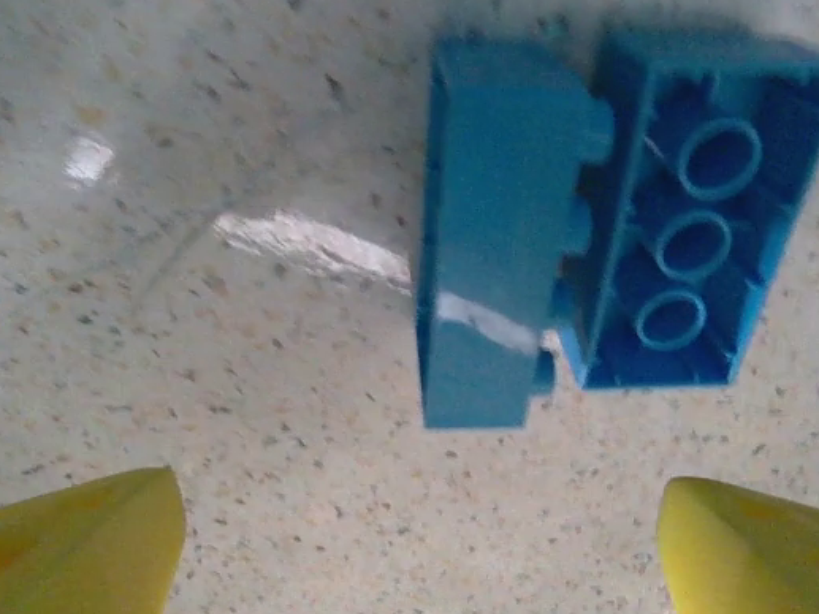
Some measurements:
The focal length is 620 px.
**The blue lego at (724, 114) — left of the gripper or not?**
No

**Along the gripper's pointing direction, how far is the fingertip plane from the blue lego at (724, 114) in inches? Tell me briefly.**
Approximately 1.1 inches.

